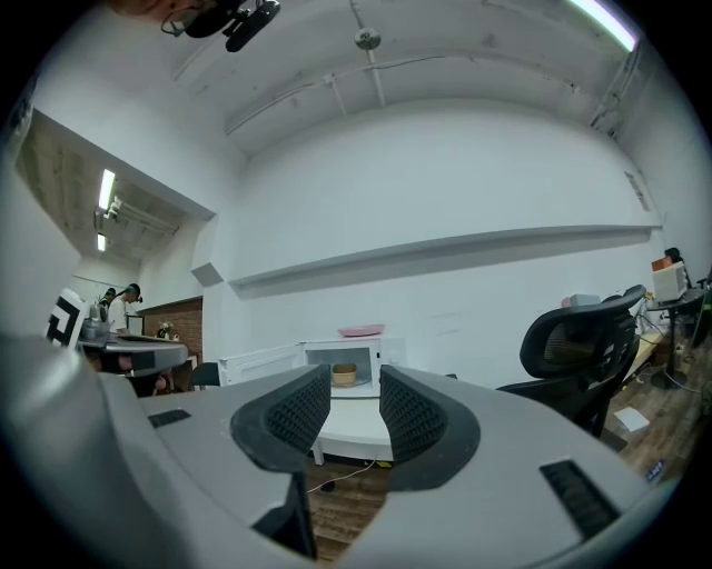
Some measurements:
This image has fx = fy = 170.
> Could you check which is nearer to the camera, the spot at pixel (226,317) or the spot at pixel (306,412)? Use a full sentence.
Depth-wise, of the spot at pixel (226,317) and the spot at pixel (306,412), the nearer is the spot at pixel (306,412).
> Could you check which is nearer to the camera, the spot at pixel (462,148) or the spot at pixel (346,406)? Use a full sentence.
Depth-wise, of the spot at pixel (462,148) and the spot at pixel (346,406), the nearer is the spot at pixel (346,406).
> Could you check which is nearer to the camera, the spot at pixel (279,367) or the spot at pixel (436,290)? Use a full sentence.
Depth-wise, of the spot at pixel (279,367) and the spot at pixel (436,290), the nearer is the spot at pixel (279,367).
